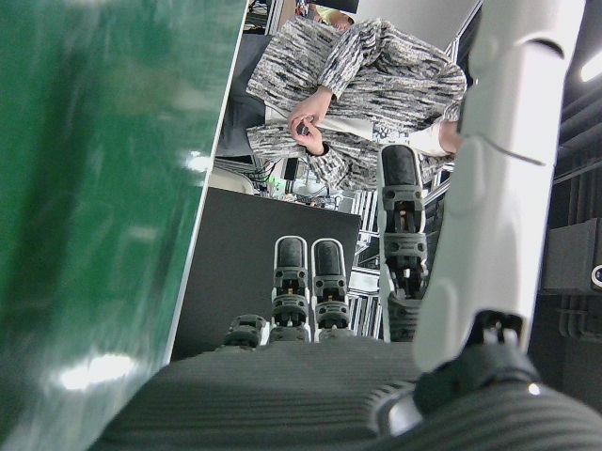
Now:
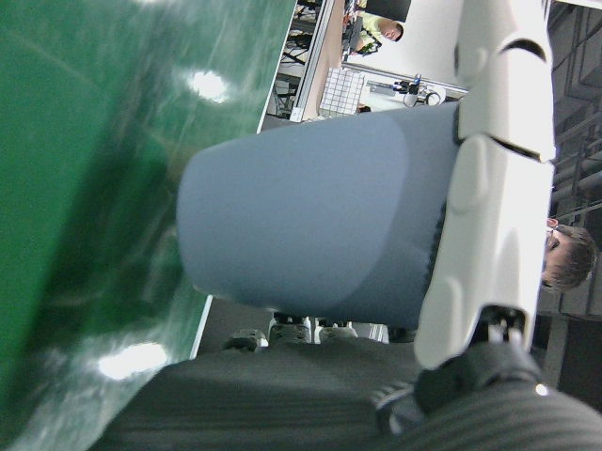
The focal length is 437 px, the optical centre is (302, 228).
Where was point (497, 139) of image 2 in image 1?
moved
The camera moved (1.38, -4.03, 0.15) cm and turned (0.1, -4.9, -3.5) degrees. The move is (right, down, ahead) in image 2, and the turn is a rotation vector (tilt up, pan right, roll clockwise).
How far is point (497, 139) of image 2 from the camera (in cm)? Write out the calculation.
Match in image 1: it moved, so can't triangulate
Depth by eye ~ 8.8 cm
